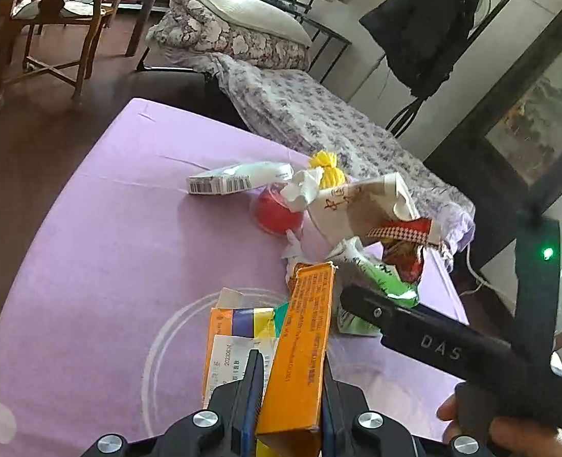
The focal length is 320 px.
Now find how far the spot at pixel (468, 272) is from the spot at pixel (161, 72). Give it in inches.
Around 75.7 in.
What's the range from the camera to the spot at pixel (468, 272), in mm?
About 1071 mm.
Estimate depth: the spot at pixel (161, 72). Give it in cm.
The spot at pixel (161, 72) sits about 165.6 cm away.
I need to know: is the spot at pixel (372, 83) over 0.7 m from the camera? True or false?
True
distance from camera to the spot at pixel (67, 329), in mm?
Roughly 145 mm.
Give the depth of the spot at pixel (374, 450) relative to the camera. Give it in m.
About 0.058 m.
